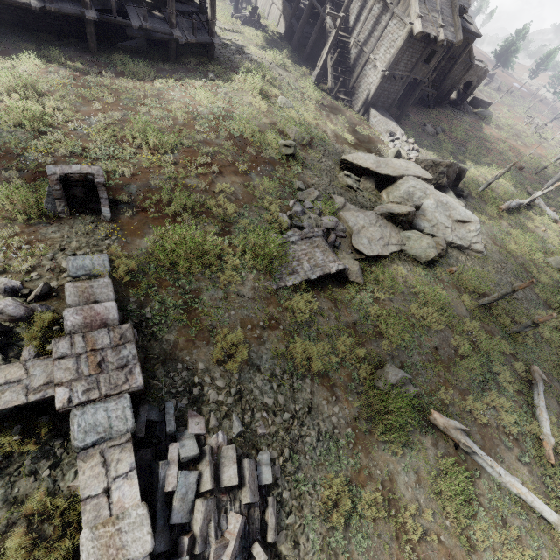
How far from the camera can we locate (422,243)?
529 inches

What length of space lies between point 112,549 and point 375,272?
11.3 m

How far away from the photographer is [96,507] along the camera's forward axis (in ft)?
13.7

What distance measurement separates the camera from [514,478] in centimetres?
795

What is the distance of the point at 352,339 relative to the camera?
9617 mm

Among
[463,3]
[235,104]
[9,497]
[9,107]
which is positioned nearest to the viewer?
[9,497]

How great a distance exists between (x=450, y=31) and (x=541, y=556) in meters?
29.8

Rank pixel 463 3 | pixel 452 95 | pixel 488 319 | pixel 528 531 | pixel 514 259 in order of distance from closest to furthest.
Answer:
pixel 528 531, pixel 488 319, pixel 514 259, pixel 463 3, pixel 452 95

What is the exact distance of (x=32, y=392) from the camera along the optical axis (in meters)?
4.62

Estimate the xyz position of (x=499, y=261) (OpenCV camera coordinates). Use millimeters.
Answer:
(13418, -1152, 17141)

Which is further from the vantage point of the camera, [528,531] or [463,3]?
[463,3]

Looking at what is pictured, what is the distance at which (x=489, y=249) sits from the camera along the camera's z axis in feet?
57.2

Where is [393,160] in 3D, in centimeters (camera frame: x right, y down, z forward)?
(714, -752, 1764)

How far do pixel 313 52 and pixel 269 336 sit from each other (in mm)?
31364

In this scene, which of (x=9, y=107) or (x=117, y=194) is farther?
(x=9, y=107)

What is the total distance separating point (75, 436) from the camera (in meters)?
4.47

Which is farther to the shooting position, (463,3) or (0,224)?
(463,3)

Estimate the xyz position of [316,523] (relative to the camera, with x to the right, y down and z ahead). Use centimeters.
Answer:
(79, 530, 609)

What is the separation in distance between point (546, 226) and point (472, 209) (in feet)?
28.7

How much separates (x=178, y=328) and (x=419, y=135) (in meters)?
29.5

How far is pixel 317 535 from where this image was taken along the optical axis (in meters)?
5.98

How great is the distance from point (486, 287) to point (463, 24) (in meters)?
28.4

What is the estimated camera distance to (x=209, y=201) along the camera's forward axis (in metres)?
10.0
